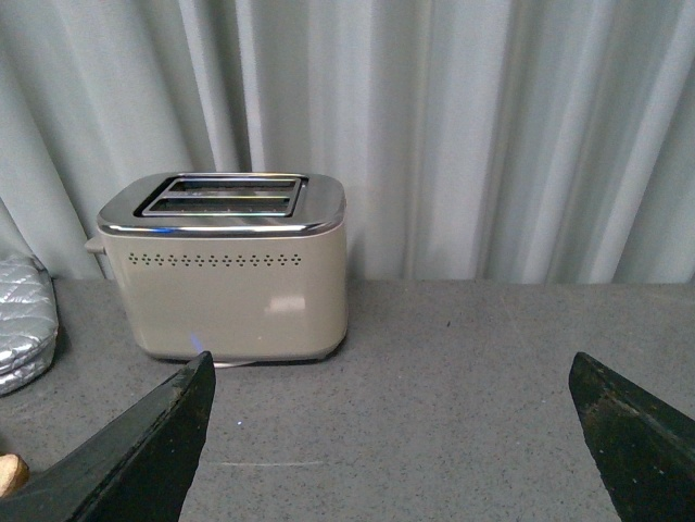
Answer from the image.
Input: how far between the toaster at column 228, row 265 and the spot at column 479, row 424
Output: Best guess: 295 mm.
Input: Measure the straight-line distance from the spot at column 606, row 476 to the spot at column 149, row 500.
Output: Somewhere around 87 mm.
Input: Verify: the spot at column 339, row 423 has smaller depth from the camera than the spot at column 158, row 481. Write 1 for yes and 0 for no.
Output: 0
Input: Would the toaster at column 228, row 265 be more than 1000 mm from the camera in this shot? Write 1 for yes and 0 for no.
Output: 0
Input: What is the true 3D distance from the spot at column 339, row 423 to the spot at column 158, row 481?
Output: Approximately 378 mm.
